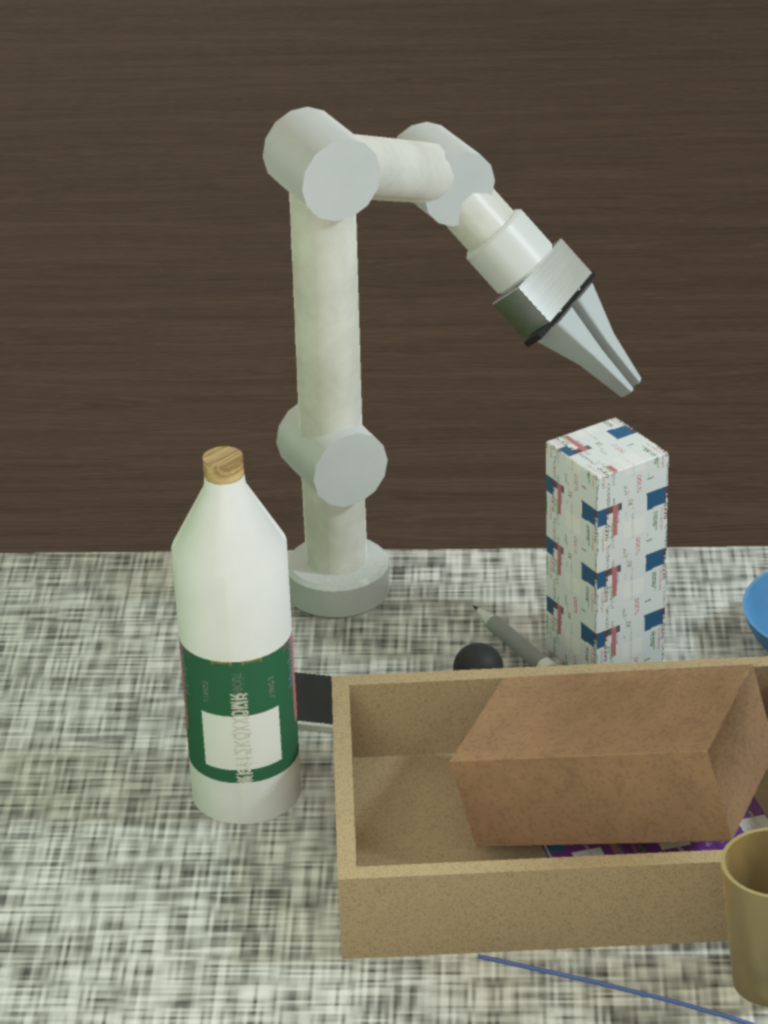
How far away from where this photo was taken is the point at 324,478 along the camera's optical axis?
2371mm

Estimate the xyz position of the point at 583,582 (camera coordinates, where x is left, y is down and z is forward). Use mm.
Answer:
(-166, 59, 2310)

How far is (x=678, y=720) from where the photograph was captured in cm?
207.8

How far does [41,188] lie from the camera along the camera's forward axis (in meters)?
4.833

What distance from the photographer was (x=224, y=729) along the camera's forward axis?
215.5 cm

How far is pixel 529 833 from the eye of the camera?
212.7 cm

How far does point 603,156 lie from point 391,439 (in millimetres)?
1046

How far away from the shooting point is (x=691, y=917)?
204.9cm

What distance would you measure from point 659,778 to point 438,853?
7.97 inches

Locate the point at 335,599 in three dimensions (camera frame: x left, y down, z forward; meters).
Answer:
(0.042, 0.077, 2.434)

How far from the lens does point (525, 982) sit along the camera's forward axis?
202.9 cm

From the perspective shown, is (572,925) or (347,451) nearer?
(572,925)

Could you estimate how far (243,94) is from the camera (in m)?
5.162

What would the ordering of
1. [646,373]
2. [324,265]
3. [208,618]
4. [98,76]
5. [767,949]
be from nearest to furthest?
[767,949]
[208,618]
[324,265]
[646,373]
[98,76]

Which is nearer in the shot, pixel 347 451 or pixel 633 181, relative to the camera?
pixel 347 451

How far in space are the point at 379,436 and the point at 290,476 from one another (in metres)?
0.166

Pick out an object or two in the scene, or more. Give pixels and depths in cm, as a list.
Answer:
- box [614, 757]: 206.1 cm
- marker [514, 639]: 238.7 cm

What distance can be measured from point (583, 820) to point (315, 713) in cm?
30.4
